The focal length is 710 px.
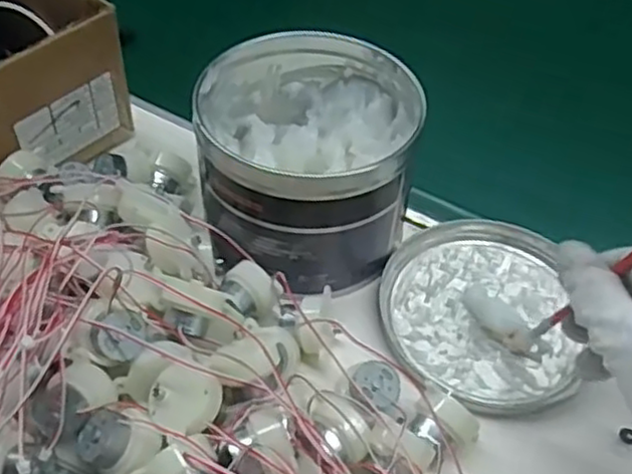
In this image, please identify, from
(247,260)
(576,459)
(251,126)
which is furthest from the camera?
(251,126)

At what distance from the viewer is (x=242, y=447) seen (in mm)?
310

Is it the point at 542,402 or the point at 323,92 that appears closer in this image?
the point at 542,402

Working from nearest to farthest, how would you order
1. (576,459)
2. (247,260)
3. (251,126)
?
(576,459)
(247,260)
(251,126)

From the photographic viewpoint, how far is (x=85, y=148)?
18.78 inches

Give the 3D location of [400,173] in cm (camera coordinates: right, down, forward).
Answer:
(4.5, -3.4, 38.0)

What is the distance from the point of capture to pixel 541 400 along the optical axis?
39.0 cm

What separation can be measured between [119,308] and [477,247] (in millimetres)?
233

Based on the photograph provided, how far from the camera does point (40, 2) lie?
0.475 meters

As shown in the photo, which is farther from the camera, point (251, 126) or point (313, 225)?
point (251, 126)

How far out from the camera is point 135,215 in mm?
397

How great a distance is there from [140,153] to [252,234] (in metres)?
0.105

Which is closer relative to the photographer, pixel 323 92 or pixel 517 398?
pixel 517 398

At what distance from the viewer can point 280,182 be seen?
1.254 ft

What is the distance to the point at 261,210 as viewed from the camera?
391 millimetres

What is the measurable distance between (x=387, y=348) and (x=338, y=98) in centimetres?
16.5

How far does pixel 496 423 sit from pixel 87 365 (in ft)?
0.695

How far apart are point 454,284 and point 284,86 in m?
0.166

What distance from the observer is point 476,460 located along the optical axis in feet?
1.197

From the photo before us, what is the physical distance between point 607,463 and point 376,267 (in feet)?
0.526

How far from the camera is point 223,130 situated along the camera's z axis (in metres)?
0.450

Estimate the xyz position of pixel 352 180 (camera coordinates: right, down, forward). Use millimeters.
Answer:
(20, -31, 384)

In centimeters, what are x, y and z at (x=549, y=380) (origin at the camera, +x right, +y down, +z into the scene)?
(13.0, 8.0, 39.7)
